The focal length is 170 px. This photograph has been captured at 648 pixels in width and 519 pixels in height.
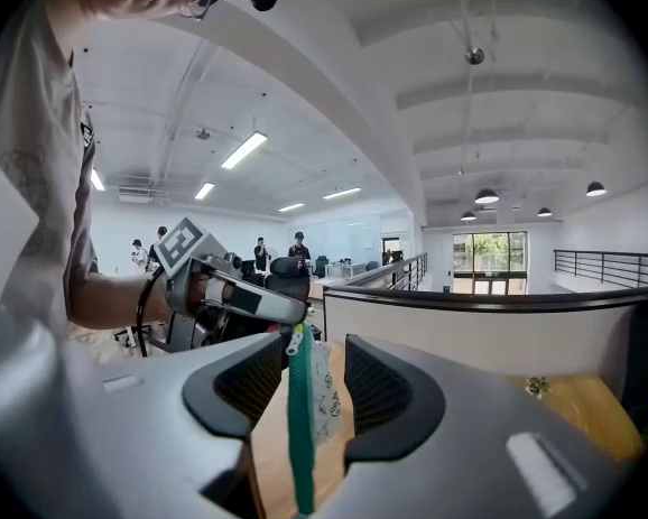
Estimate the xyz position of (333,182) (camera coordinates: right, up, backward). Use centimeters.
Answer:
(35.0, 271.5, -561.6)

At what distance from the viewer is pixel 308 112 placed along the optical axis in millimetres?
2453

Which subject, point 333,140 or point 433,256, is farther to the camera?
point 433,256

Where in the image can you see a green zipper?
(299, 423)

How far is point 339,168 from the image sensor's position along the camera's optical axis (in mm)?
4704

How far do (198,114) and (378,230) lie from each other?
5440 mm

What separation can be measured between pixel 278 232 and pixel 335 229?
263.0 cm

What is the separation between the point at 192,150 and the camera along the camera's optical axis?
112.70 inches

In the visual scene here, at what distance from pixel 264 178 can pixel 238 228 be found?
7.286 ft

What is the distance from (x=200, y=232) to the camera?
16.2 cm

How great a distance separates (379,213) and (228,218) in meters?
5.46

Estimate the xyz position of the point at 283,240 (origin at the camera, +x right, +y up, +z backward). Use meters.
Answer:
(-1.800, 0.840, -7.276)

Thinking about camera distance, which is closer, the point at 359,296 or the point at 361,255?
the point at 359,296

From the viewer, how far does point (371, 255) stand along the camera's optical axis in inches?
214.35

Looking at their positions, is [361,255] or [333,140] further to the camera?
[361,255]

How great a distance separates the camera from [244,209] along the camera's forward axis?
5.99m

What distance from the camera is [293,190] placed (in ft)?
20.20

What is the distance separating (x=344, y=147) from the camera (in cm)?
364.9
